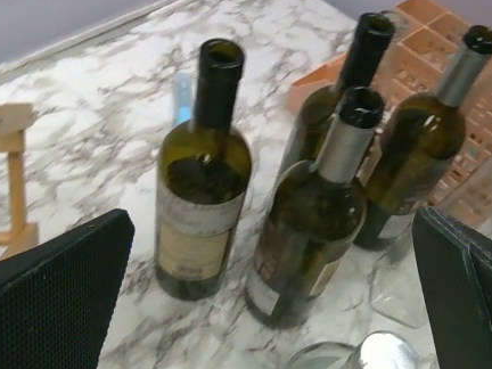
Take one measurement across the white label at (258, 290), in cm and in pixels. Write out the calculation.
Physical span ≈ 3.6 cm
Edge pixels: (247, 278), (273, 307)
Span in the image = sqrt((273 - 247)^2 + (307 - 278)^2) = 39 px
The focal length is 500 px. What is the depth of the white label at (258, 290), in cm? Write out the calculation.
Depth = focal length * physical span / span in the image = 500 * 3.6 / 39 = 46.2 cm
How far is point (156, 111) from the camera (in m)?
0.658
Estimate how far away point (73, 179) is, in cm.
56.1
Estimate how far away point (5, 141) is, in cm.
39.0
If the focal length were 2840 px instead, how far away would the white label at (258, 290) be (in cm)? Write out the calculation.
Depth = focal length * physical span / span in the image = 2840 * 3.6 / 39 = 262.2 cm
